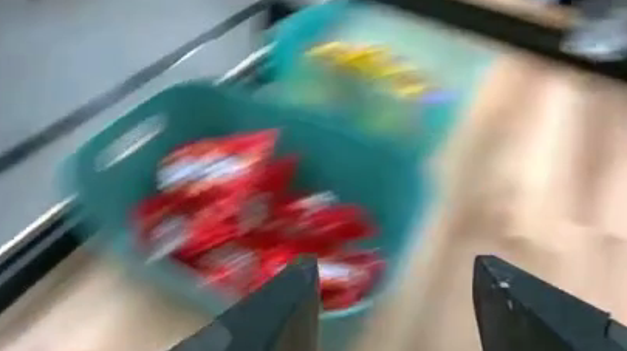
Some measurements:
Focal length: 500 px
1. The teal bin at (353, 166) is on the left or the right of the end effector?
Left.
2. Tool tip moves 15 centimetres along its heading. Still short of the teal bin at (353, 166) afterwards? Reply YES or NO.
YES.
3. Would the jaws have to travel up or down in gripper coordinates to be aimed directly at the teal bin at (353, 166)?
Down.
